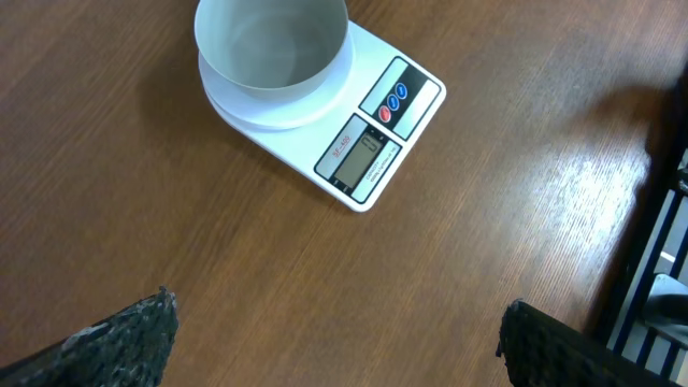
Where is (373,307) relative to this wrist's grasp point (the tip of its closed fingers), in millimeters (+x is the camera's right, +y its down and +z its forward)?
(26, 66, 212)

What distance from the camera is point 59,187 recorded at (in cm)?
32.7

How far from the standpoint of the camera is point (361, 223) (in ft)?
1.062

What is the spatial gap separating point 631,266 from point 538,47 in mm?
233

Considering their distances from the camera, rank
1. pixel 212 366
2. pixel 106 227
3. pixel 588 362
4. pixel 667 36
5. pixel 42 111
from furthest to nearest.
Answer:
pixel 667 36 > pixel 42 111 > pixel 106 227 > pixel 212 366 > pixel 588 362

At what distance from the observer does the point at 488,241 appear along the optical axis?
322 mm

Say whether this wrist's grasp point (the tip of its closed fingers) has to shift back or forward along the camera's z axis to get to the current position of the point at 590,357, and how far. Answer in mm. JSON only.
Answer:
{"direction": "back", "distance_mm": 29}

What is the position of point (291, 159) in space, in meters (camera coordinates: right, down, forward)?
(-0.047, -0.031, 0.311)

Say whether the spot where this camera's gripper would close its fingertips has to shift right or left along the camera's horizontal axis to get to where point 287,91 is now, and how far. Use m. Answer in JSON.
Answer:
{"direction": "left", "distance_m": 0.044}

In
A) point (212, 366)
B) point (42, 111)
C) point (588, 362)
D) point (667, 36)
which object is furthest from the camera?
point (667, 36)

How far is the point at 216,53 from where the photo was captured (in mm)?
297

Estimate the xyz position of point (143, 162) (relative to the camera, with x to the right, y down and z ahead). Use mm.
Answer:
(-194, -31, 333)

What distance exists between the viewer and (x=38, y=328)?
300 millimetres

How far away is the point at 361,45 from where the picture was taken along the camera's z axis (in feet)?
1.105

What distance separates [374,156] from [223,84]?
0.145m

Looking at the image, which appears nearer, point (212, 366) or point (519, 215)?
point (212, 366)

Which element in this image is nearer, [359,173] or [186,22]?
[359,173]

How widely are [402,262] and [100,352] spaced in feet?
0.889

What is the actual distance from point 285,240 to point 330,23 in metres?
0.197

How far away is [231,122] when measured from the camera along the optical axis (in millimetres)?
312

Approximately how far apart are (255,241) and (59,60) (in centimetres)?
28.1

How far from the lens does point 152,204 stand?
1.065 ft

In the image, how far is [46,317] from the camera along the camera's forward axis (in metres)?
0.302

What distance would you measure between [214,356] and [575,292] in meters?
0.325

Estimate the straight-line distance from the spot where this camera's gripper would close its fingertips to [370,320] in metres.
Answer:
0.225

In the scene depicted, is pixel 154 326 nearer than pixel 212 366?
Yes

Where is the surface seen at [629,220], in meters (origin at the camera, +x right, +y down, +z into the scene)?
(0.270, 0.025, 0.328)
